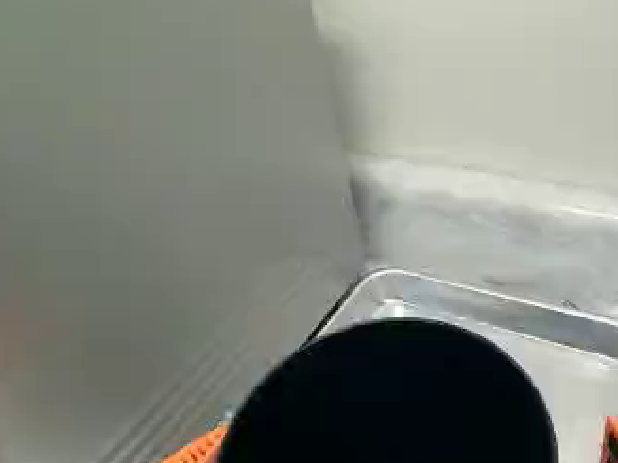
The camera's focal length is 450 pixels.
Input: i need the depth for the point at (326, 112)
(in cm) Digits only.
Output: 30.7
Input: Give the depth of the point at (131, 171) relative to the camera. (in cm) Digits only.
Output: 21.1
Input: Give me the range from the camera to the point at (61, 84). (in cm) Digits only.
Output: 19.0
